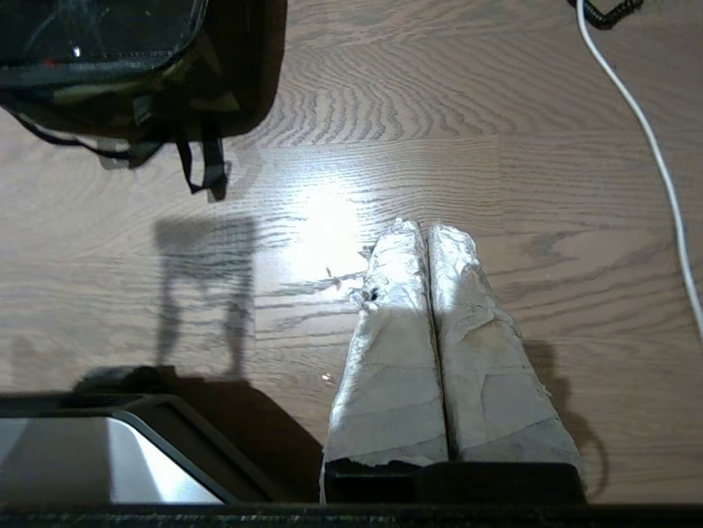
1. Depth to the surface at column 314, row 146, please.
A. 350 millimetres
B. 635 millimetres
B.
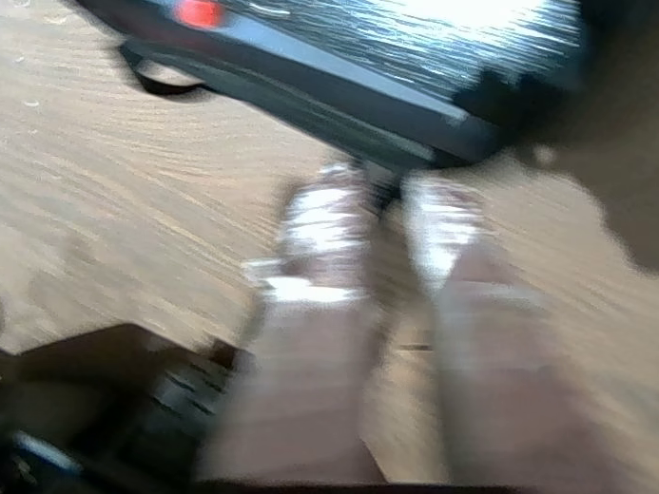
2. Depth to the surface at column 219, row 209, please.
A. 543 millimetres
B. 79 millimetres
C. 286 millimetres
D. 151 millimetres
A.
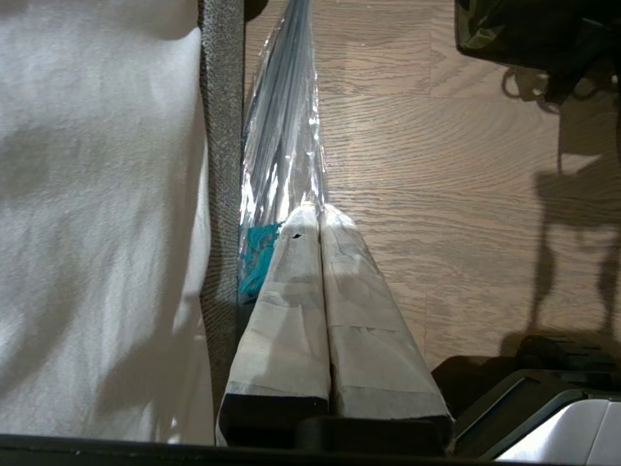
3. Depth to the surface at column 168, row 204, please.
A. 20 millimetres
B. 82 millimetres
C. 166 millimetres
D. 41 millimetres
C.
